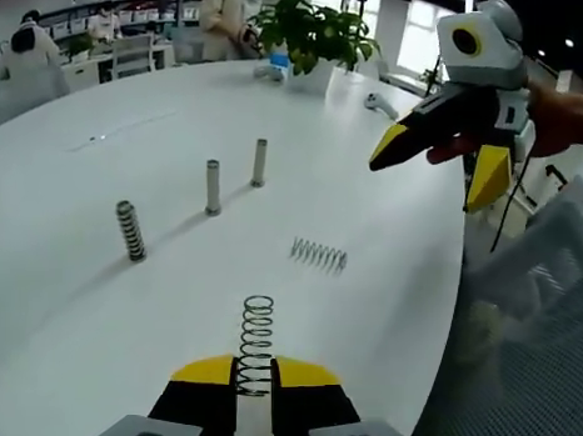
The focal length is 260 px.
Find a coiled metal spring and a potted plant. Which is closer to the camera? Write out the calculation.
Coiled metal spring: pixel (305, 250), depth ~ 24.6 cm
Potted plant: pixel (322, 38), depth ~ 57.8 cm
Comparison: 24.6 < 57.8
Closer to the camera: coiled metal spring
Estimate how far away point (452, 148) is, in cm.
17.9
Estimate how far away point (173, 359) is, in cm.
16.1
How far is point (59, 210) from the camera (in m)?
0.252
